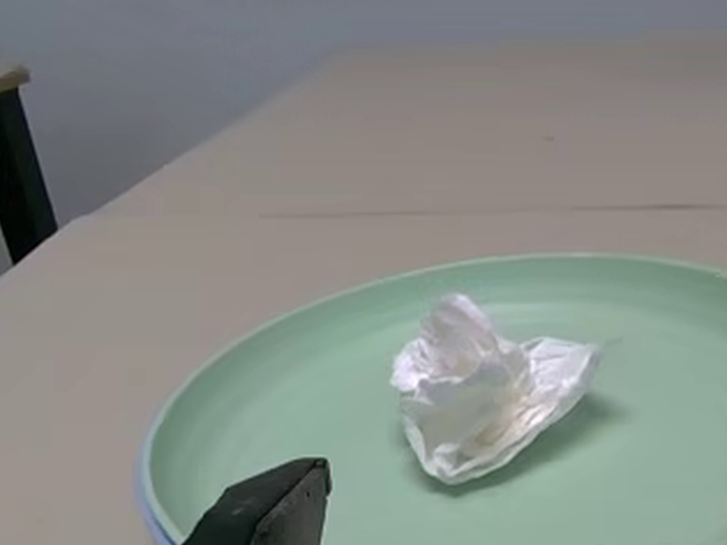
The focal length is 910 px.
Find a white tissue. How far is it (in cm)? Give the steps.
Location: (481, 391)
Endpoints: (393, 365), (548, 425)
Size in the image = sqrt((548 - 393)^2 + (425 - 365)^2) = 166 px
Actual size ≈ 4.5 cm
Distance = focal length * actual size / size in the image = 910 * 4.5 / 166 = 24.7 cm
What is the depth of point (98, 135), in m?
1.626
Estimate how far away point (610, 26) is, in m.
1.444
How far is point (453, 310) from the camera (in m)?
0.240
